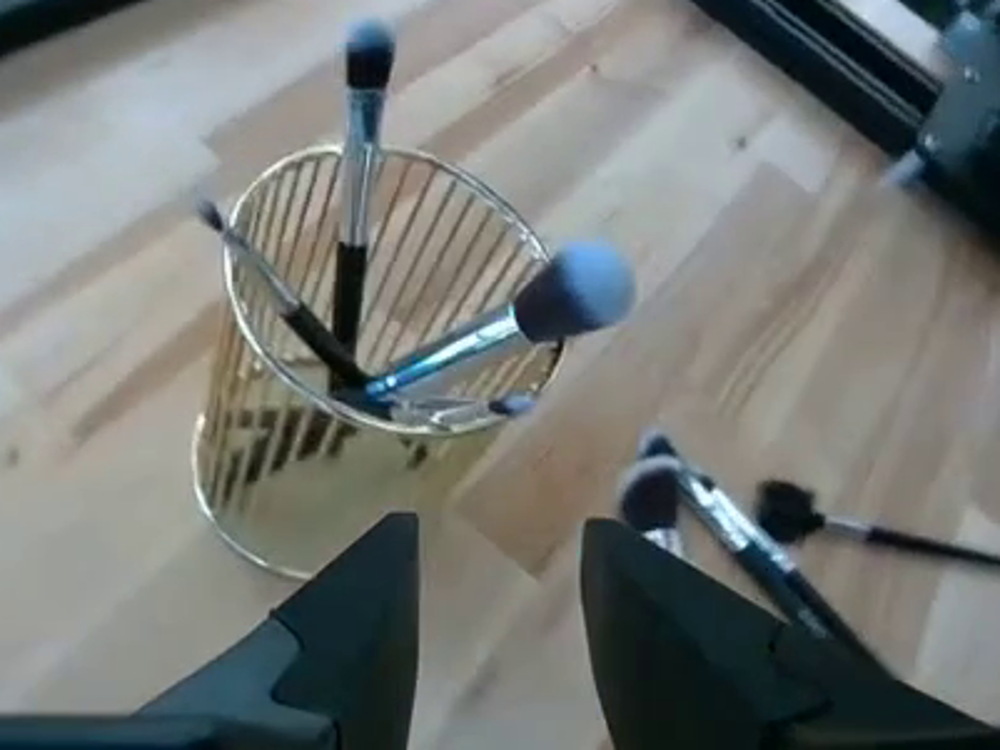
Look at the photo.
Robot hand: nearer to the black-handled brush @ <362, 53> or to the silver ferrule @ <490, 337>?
The silver ferrule.

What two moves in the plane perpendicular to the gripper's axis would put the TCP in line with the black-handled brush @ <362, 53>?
2.9 cm to the left / 7.1 cm up.

